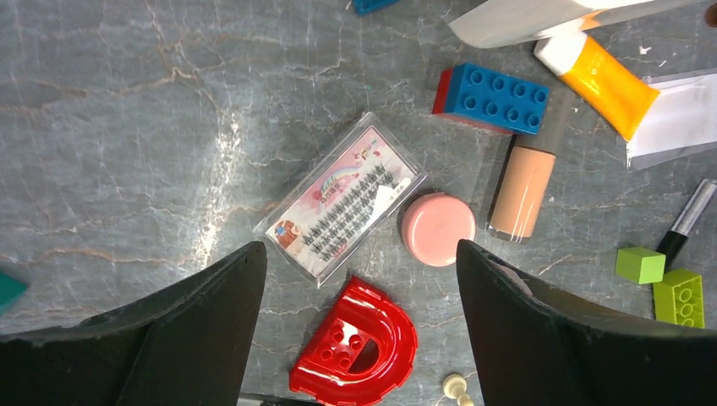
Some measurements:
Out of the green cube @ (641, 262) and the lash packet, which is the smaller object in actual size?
The green cube

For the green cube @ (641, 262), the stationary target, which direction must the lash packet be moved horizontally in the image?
Right

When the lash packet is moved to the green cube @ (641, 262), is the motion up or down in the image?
Down

